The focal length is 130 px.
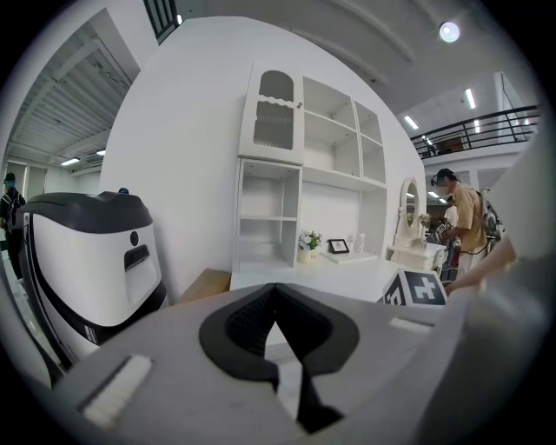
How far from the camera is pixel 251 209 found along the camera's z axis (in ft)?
2.577

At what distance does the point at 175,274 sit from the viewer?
0.694 m

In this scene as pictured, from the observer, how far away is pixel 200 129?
65.7 centimetres

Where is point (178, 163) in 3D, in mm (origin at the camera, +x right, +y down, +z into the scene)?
(-587, -345, 650)

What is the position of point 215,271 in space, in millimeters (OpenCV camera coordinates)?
(-349, 297, 699)

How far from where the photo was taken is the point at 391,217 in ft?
3.797

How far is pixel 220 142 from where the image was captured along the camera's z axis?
697 mm

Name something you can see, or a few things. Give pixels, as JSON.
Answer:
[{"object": "person", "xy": [460, 222]}]

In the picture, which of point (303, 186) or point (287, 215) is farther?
point (303, 186)

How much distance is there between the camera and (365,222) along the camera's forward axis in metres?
0.962

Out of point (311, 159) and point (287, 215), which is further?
point (311, 159)

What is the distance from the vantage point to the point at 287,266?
635mm

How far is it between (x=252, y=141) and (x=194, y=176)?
1.409 feet

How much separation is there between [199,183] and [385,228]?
1.274 m

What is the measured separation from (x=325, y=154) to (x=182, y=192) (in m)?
1.004

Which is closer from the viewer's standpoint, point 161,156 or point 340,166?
point 161,156

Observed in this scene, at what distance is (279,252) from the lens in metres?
0.829

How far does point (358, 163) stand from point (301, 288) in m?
0.858
